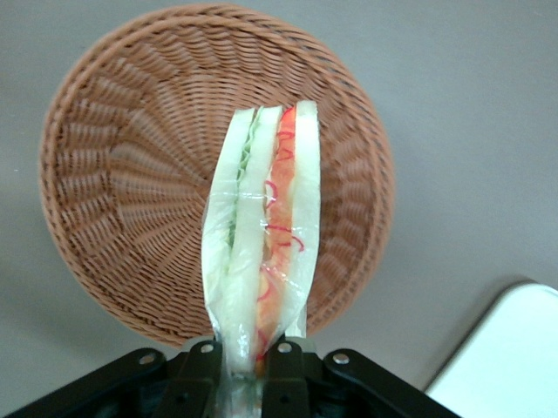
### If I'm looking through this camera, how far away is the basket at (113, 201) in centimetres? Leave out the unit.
32.7

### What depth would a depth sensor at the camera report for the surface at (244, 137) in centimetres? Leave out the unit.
18.1

